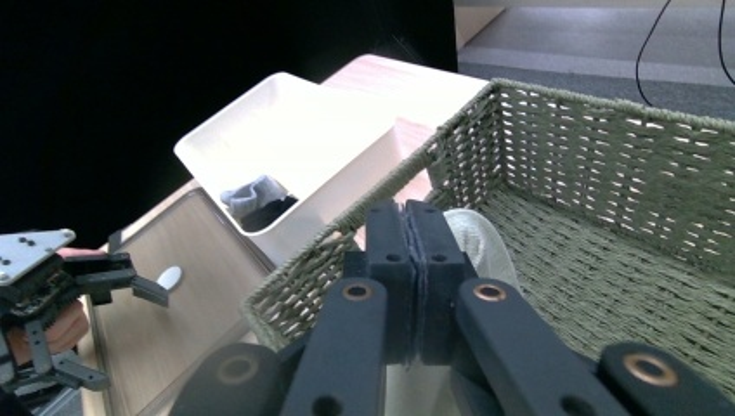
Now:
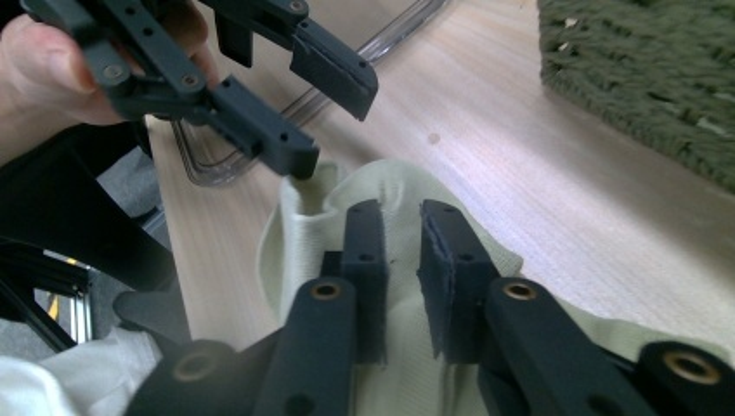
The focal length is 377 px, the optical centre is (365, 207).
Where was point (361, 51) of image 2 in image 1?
[230, 329]
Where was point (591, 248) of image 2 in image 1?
out of view
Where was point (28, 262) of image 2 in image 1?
out of view
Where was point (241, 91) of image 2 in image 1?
moved
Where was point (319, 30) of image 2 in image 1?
moved
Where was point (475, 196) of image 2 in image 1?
out of view
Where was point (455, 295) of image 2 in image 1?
on the gripper
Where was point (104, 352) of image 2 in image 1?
out of view
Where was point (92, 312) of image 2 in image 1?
out of view
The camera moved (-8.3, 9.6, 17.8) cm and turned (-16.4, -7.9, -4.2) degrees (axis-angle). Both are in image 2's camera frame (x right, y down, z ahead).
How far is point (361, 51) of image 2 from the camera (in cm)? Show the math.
Same point in image 1: (230, 329)
Lens distortion: small
With the camera's turn undone = (230, 329) rotated by (16.4, 7.9, 4.2) degrees = (287, 207)
Parallax in y = 207 - 51 = 156 px
Pixels from centre = 207 - 207 = 0 px
Depth = (focal length * move down - pixels from centre * move ahead) / parallax = (377 * 9.6 - 0 * 17.8) / 156 = (3619.2 - 0) / 156 = 3619.2 / 156 = 23.2 cm
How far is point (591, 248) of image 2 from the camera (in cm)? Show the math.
Same point in image 1: out of view, so can't triangulate
Depth by eye ~ 12.7 cm
